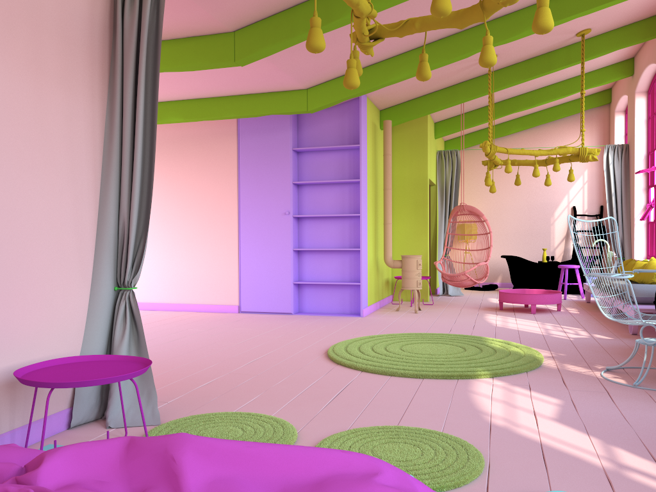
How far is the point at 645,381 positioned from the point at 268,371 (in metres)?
2.82

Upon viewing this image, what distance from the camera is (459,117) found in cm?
1046

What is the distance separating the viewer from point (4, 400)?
109 inches

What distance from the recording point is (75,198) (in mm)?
3236

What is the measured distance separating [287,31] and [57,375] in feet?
11.7

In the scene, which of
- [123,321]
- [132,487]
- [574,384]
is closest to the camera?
[132,487]

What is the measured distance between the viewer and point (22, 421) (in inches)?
113

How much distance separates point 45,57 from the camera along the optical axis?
119 inches

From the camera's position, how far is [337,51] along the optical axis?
6171 millimetres

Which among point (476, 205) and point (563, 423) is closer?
point (563, 423)

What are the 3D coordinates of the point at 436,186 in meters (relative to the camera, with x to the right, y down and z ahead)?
(2.10, -1.29, 10.99)

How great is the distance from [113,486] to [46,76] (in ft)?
7.72

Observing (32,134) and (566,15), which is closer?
(32,134)

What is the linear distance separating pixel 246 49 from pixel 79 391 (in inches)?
129

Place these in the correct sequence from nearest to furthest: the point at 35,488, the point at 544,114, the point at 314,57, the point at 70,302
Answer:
the point at 35,488 < the point at 70,302 < the point at 314,57 < the point at 544,114

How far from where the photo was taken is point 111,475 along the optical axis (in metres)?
1.56

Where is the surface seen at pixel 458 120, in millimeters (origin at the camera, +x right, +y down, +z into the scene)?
(2403, -2430, 10473)

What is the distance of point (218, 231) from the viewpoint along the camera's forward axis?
27.4 ft

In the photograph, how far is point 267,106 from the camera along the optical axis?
284 inches

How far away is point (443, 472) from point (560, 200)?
1075 cm

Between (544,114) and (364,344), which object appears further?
(544,114)

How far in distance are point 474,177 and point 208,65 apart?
849 centimetres

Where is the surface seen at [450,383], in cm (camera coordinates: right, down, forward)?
(89, 95, 412)
